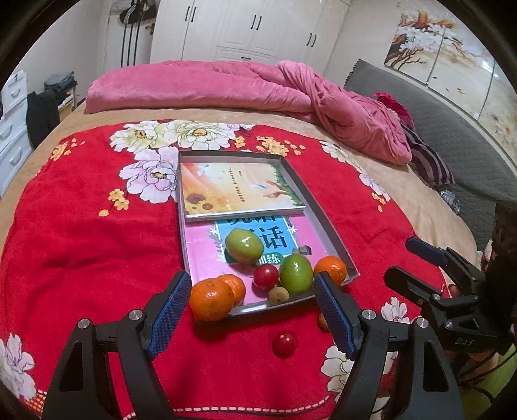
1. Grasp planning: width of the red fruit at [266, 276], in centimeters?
3.4
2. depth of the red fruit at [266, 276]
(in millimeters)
223
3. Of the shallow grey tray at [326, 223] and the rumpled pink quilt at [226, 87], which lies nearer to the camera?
shallow grey tray
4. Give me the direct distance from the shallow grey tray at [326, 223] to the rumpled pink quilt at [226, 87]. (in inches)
24.3
